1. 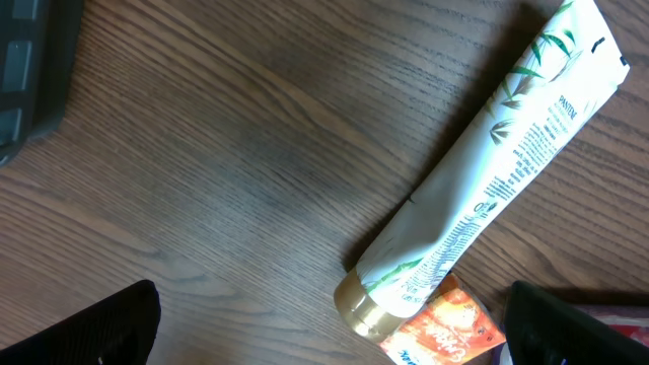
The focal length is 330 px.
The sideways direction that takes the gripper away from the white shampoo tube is left.
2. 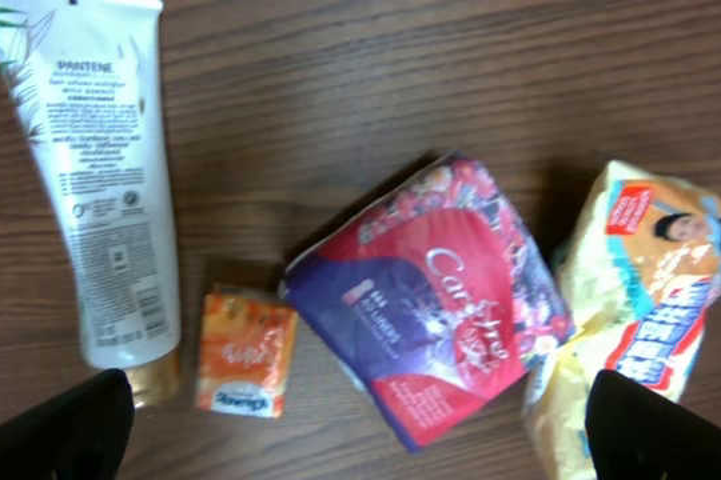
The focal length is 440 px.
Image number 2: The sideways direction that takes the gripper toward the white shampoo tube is left.
